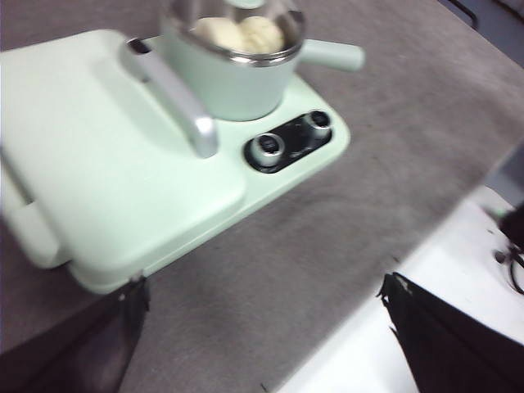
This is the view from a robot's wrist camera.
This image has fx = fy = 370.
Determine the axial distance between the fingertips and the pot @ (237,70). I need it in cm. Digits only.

27.8

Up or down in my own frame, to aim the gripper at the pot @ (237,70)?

up

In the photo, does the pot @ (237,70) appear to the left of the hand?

yes

